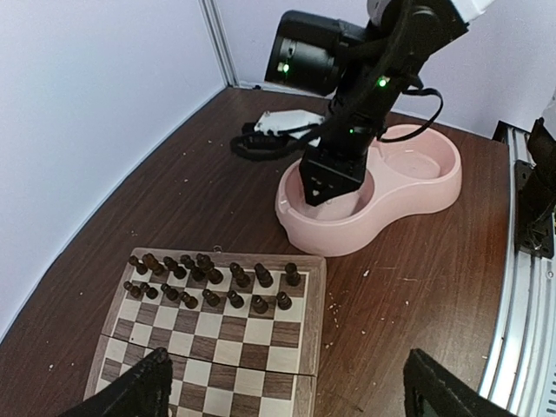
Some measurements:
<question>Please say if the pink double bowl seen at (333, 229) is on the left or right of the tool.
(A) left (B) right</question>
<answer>(B) right</answer>
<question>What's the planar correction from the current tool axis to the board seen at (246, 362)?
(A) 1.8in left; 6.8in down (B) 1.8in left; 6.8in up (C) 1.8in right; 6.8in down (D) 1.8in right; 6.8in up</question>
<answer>(A) 1.8in left; 6.8in down</answer>
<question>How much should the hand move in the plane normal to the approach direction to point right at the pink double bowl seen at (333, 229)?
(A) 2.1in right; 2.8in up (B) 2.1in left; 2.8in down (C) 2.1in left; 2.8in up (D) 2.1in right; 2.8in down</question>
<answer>(D) 2.1in right; 2.8in down</answer>
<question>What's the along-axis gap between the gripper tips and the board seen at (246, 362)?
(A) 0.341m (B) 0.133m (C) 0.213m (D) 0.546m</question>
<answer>(B) 0.133m</answer>
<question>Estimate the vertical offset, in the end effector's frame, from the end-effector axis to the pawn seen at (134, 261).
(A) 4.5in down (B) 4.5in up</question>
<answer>(A) 4.5in down</answer>
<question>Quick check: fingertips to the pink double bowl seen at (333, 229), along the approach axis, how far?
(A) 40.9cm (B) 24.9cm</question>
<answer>(B) 24.9cm</answer>
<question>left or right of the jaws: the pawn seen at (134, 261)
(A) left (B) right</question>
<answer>(A) left</answer>
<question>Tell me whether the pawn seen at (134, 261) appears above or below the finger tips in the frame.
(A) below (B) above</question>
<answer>(B) above</answer>
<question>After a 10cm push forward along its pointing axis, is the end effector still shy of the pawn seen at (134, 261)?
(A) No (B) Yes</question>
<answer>(B) Yes</answer>
